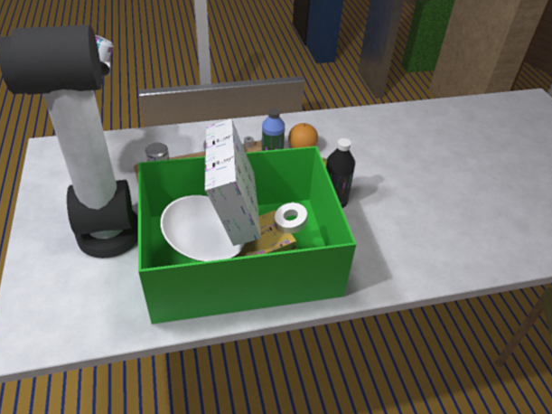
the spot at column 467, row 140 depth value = 146.9 centimeters
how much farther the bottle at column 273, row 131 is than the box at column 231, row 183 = 43.6 centimeters
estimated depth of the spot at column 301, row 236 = 117.0 centimeters
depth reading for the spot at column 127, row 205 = 107.1 centimeters
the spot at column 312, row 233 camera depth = 117.8 centimeters
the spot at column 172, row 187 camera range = 114.2 centimeters
